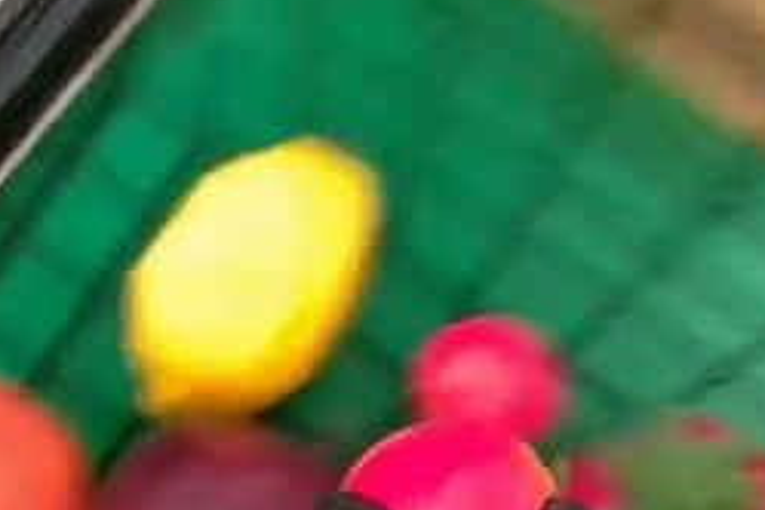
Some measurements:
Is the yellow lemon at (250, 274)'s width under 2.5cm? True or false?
False

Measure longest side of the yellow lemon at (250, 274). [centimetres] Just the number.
7.6

